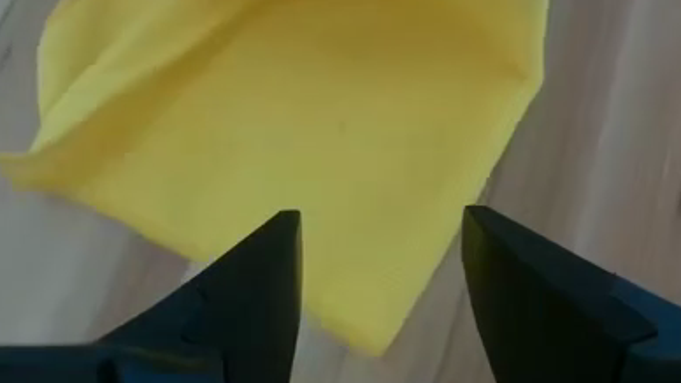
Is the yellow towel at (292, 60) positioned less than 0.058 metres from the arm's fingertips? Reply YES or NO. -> NO
